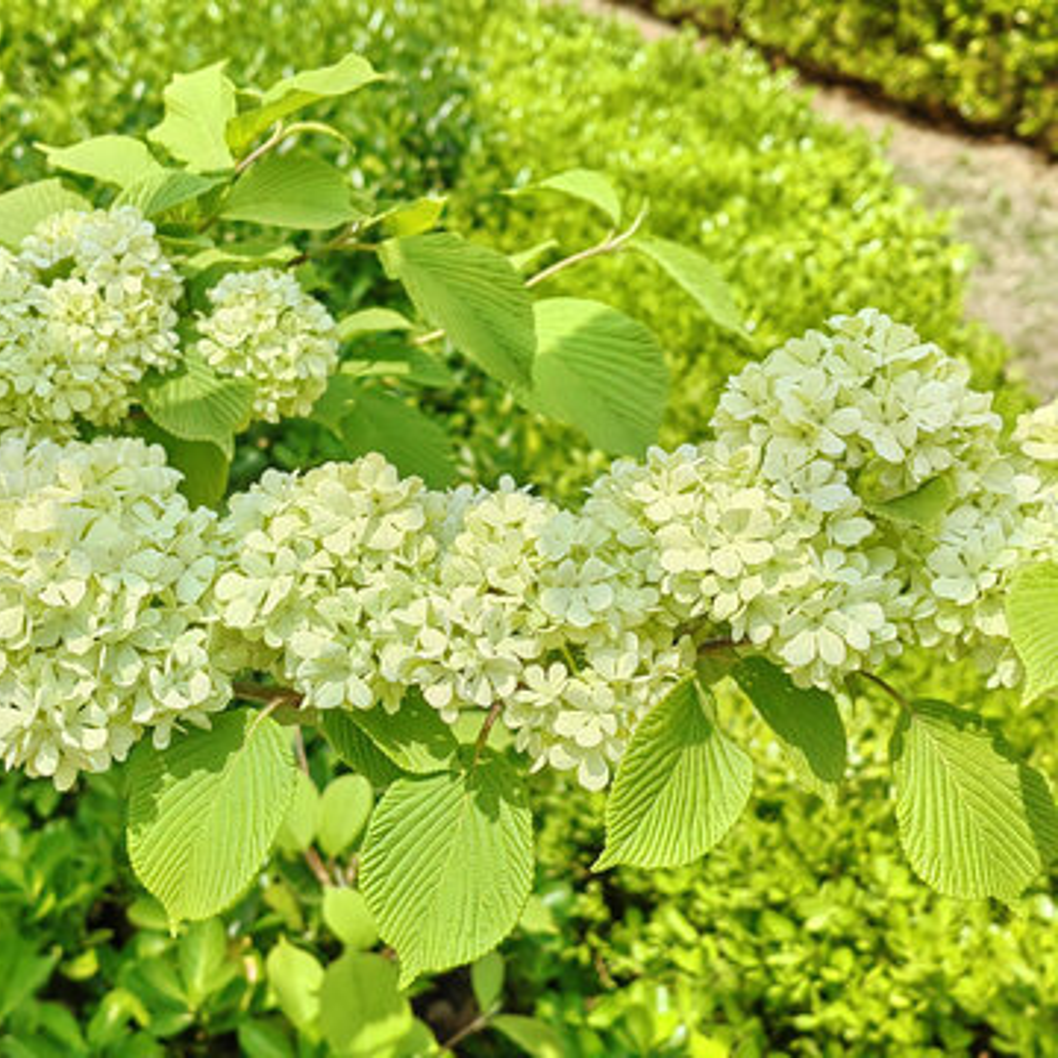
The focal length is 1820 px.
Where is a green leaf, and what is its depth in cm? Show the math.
Location: (448, 865)
Edge pixels: (407, 980), (489, 753)
Size in the image = sqrt((489 - 407)^2 + (980 - 753)^2) = 241 px
Physical size ≈ 5.7 cm
Depth = focal length * physical size / size in the image = 1820 * 5.7 / 241 = 43.0 cm
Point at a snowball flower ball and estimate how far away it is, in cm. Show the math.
Location: (74, 606)
Edge pixels: (60, 789), (83, 442)
Size in the image = sqrt((83 - 60)^2 + (789 - 442)^2) = 348 px
Physical size ≈ 8.2 cm
Depth = focal length * physical size / size in the image = 1820 * 8.2 / 348 = 42.9 cm
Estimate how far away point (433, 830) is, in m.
0.432
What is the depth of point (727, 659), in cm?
44.8
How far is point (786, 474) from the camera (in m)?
0.430
